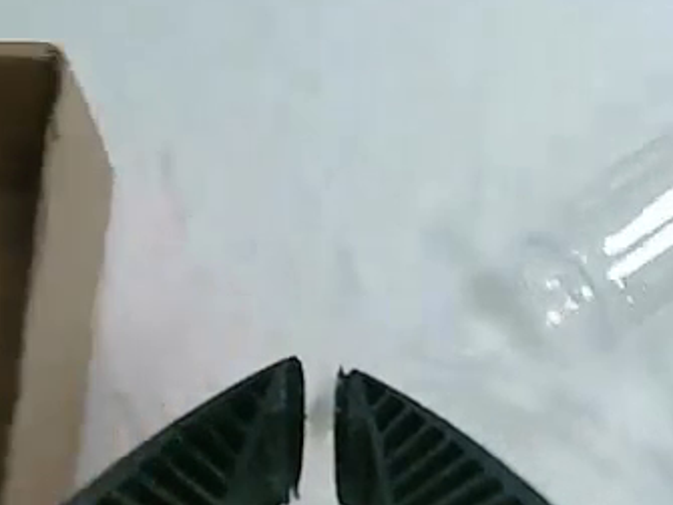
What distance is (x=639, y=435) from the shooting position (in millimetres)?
206

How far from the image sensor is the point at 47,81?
0.623ft

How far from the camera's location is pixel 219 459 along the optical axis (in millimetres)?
115

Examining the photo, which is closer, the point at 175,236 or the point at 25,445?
the point at 25,445

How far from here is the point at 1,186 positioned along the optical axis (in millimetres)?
234

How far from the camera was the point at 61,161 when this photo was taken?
0.602 feet

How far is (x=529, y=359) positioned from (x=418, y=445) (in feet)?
0.341

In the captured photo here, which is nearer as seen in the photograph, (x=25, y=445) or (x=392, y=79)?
(x=25, y=445)

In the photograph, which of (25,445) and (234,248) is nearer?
(25,445)

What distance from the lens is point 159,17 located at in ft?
0.860

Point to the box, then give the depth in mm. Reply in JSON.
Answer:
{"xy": [77, 244], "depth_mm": 199}

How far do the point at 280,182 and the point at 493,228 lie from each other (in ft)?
0.185

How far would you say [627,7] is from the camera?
260 millimetres

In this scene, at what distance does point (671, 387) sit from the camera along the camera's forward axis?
0.210m

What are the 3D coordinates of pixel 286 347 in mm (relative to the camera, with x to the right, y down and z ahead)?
(-12, 23, 217)

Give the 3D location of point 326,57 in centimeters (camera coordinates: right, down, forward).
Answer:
(-0.3, -5.4, 25.4)

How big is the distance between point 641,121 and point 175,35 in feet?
0.431

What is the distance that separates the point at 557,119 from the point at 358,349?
8.5cm
